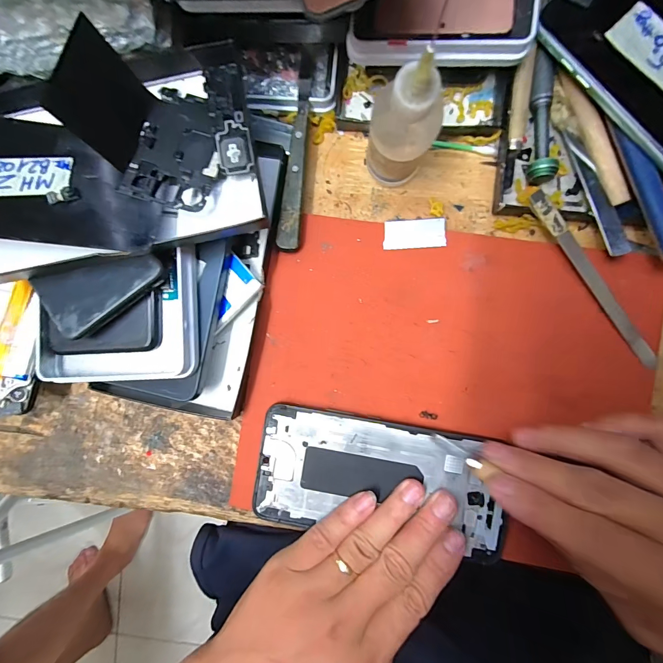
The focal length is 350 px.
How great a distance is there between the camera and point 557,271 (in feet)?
0.709

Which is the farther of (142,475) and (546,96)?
(142,475)

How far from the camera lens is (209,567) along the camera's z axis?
1.274 ft

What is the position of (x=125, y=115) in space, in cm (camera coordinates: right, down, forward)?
(-11.0, -11.5, 18.5)

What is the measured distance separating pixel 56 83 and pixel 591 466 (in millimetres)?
306

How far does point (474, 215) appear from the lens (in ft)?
0.759

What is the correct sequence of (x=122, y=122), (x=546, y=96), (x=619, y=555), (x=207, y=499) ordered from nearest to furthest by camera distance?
(x=619, y=555) < (x=122, y=122) < (x=546, y=96) < (x=207, y=499)

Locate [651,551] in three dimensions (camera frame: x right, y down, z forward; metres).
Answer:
(0.137, 0.094, 0.148)

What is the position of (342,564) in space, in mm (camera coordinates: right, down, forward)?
(6, 137, 204)

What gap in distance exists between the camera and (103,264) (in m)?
0.201

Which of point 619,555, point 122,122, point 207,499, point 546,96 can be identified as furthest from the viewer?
point 207,499

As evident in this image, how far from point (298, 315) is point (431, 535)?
0.157m

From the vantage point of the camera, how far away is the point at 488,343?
226 millimetres

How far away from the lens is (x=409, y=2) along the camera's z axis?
0.183m

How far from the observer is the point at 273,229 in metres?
0.223

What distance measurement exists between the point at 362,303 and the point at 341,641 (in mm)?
194

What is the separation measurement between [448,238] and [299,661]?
0.849 ft

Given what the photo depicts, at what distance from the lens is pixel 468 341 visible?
0.226 meters

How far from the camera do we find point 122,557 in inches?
35.95

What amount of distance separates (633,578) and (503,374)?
0.111 metres

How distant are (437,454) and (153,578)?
3.791ft

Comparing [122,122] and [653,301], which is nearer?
[122,122]

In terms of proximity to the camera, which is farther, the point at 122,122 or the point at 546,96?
the point at 546,96
